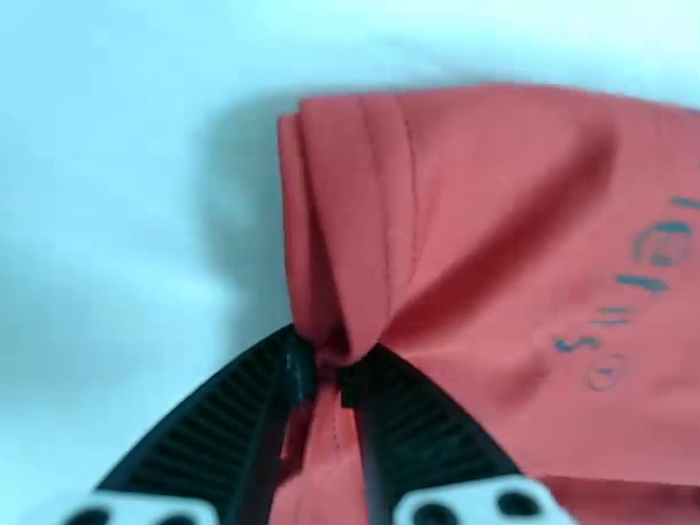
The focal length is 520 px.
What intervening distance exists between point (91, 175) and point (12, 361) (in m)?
0.06

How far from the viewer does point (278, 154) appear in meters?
0.12

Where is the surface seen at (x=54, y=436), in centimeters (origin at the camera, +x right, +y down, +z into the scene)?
(-8.9, 5.3, 15.6)

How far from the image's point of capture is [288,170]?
114mm

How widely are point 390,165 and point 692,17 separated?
71 mm

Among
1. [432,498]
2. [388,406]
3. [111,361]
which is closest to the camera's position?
[432,498]

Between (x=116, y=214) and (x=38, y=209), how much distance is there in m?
0.02

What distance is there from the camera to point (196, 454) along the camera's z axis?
88 millimetres

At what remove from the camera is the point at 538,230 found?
124mm

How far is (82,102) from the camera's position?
10.9 cm

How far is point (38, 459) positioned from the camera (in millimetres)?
159

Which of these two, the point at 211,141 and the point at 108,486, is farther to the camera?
the point at 211,141

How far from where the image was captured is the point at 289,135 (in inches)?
4.45

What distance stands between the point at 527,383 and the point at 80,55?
0.14 m

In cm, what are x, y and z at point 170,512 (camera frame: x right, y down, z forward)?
(-2.5, 3.5, 7.2)

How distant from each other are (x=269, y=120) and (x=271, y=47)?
0.01 m

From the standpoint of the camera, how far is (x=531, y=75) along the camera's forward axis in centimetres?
11.4

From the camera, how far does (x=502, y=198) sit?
0.401ft

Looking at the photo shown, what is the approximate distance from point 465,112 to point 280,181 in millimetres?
44

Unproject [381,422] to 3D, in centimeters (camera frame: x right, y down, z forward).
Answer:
(0.6, 3.0, 9.7)

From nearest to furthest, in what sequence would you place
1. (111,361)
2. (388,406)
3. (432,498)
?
(432,498) < (388,406) < (111,361)

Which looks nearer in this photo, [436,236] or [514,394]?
[436,236]

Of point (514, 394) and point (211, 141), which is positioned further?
point (514, 394)
